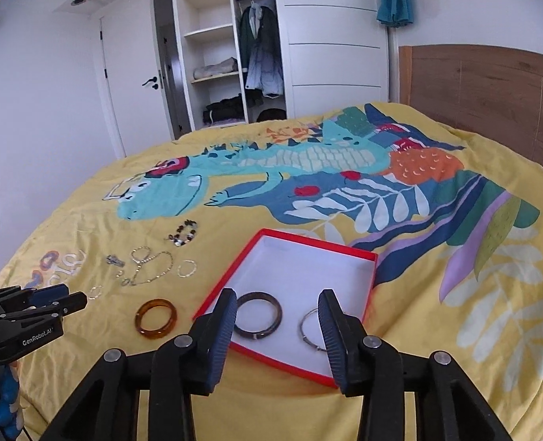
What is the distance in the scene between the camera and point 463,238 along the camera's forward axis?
356 mm

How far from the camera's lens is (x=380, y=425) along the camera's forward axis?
3.7 centimetres

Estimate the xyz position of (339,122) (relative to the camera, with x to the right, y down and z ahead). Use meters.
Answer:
(0.320, -0.469, 1.061)

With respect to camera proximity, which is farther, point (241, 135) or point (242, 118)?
point (242, 118)

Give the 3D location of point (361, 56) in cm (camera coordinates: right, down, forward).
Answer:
(59.6, -112.3, 130.2)

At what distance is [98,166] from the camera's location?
6.345 ft

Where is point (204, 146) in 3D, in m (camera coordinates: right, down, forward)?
(-0.303, -0.338, 1.038)

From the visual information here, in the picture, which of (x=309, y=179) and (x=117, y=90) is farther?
(x=117, y=90)

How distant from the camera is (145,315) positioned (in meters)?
0.34

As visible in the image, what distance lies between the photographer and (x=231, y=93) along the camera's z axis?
5.973 feet

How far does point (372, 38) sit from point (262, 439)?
76.24 inches

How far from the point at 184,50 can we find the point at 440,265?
5.928ft

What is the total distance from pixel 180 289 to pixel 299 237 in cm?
22.1

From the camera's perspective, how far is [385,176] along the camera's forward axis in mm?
611

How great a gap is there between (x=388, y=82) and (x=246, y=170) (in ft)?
4.59

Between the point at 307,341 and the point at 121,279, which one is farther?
the point at 121,279

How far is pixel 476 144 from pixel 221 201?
753 mm

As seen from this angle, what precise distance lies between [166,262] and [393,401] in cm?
47.0

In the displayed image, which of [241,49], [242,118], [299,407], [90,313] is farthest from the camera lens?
[242,118]

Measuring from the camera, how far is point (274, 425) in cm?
18.9

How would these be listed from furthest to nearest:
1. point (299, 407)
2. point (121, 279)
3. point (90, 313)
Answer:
point (121, 279) → point (90, 313) → point (299, 407)

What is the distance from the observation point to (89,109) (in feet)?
5.63

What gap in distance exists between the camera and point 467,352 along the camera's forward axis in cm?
20.3
